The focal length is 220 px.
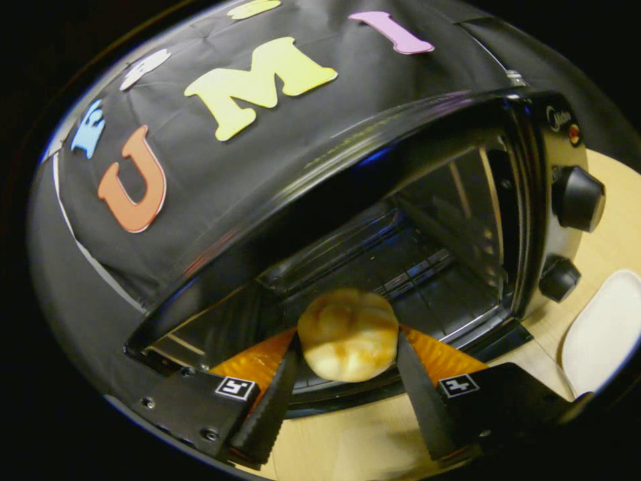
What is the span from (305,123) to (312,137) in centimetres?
4.5

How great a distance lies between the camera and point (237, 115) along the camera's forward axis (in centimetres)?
39.9

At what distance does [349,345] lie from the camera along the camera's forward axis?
0.105 m

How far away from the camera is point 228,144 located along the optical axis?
42.1 cm

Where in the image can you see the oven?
[384, 167]

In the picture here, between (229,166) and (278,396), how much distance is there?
497mm

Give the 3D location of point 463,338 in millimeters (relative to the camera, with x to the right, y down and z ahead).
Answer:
(115, 92, 128)

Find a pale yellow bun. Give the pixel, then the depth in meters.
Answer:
(348,333), 0.110 meters

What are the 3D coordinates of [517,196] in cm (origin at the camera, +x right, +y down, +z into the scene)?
(7.8, -2.1, 5.5)

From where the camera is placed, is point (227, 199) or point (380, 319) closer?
point (380, 319)

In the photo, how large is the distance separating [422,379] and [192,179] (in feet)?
1.870

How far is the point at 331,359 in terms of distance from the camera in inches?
4.09

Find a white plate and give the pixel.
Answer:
(603, 331)

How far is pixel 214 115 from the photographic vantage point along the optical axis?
1.286 feet

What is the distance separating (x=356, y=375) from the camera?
3.90 inches

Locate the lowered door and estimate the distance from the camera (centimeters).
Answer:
[343, 393], 14.6 centimeters

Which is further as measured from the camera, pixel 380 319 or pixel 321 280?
pixel 321 280

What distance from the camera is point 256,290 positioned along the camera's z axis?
27.2cm

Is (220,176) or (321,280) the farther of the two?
(220,176)

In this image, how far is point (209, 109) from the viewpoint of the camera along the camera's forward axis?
0.384 meters

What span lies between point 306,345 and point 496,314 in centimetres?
15.1
